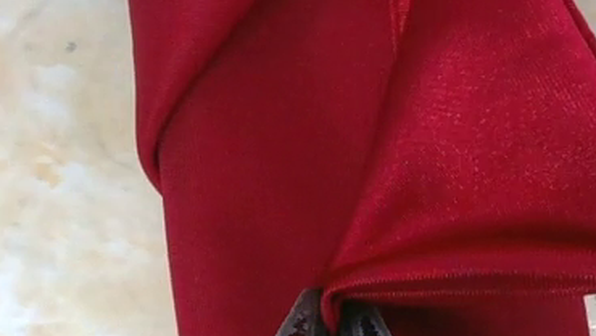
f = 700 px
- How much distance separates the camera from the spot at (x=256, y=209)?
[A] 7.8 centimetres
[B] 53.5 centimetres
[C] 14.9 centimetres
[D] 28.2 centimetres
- [C]
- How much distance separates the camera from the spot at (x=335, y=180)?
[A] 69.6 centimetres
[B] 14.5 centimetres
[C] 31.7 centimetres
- [B]
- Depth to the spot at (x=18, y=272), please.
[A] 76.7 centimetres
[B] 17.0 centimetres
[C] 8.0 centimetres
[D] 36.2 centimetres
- [B]
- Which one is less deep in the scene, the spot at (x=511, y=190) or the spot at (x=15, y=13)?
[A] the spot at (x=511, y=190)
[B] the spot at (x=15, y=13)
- [A]
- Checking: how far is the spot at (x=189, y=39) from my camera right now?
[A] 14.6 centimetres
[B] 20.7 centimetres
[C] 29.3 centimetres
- [A]
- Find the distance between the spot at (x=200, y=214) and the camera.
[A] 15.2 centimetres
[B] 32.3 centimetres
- [A]
